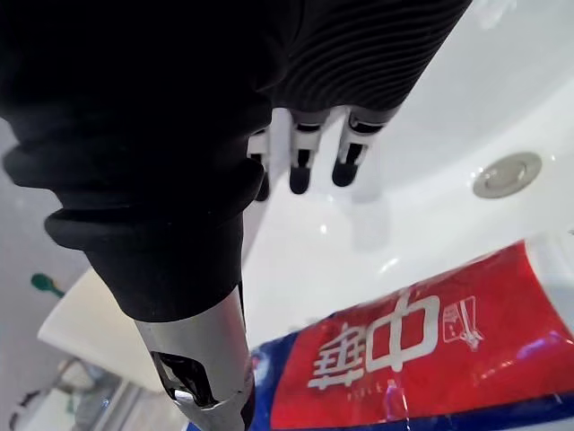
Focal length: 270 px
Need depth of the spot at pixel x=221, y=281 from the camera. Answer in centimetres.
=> 6.4 cm
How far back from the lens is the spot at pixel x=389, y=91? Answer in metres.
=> 0.082 m
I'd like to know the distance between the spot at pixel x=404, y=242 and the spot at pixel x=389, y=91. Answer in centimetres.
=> 22.8 cm
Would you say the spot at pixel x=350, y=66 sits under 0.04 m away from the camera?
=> no
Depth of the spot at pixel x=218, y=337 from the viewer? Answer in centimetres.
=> 7.0 cm
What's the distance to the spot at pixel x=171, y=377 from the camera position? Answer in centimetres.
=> 7.3 cm
